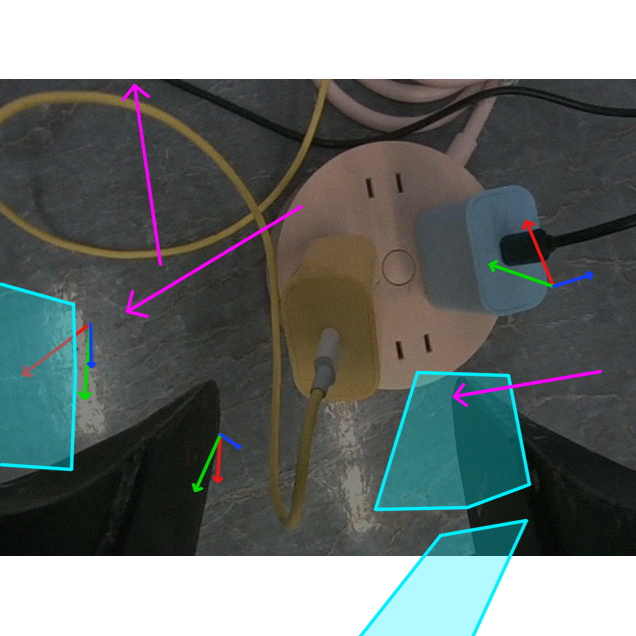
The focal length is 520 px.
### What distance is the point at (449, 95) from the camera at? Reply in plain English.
It's 23.1cm away.

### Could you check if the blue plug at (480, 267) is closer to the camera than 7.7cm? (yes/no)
no

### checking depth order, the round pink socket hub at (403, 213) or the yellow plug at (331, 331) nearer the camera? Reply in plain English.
The yellow plug is nearer the lens.

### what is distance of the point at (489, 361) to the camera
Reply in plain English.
25.4cm.

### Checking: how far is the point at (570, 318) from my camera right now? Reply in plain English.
It's roughly 26.2cm from the lens.

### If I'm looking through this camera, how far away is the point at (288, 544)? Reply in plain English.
Estimated at 23.7cm.

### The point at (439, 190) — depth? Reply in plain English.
Somewhere near 21.2cm.

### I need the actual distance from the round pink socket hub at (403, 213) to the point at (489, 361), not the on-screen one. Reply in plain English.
About 9.3cm apart.

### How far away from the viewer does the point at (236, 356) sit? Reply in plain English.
It's roughly 22.7cm from the lens.

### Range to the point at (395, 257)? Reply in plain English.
The point at (395, 257) sits about 21.1cm away.

